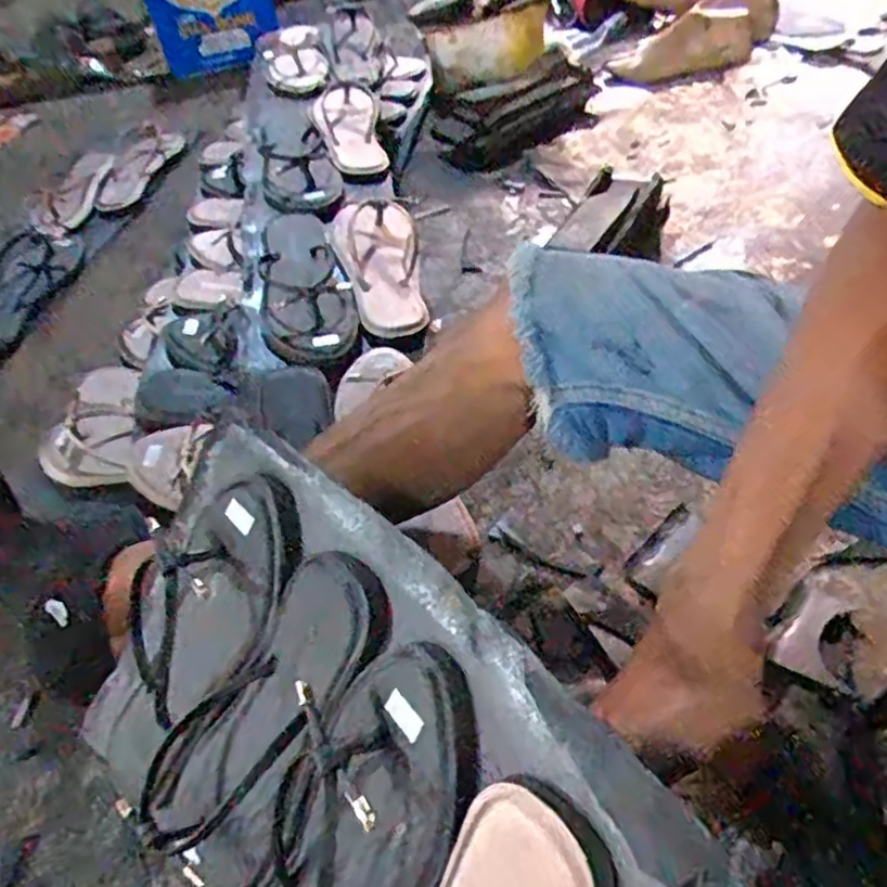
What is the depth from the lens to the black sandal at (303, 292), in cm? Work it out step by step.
Edge pixels: (300, 213), (313, 367)
Actual size parallel to the image plane ≈ 16.3 cm
Size in pixels = √((313 − 300)² + (367 − 213)²) = 155 px
Focal length ≈ 720 px
Distance = focal length × actual size / size in pixels = 720 × 16.3 / 155 = 75.7 cm
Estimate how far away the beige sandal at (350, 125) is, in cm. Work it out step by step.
Edge pixels: (338, 84), (359, 177)
Actual size parallel to the image plane ≈ 12.7 cm
Size in pixels = √((359 − 338)² + (177 − 84)²) = 95 px
Distance = focal length × actual size / size in pixels = 720 × 12.7 / 95 = 96.3 cm
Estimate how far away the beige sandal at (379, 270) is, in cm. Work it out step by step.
Edge pixels: (365, 200), (397, 338)
Actual size parallel to the image plane ≈ 15.4 cm
Size in pixels = √((397 − 365)² + (338 − 200)²) = 142 px
Distance = focal length × actual size / size in pixels = 720 × 15.4 / 142 = 78.1 cm
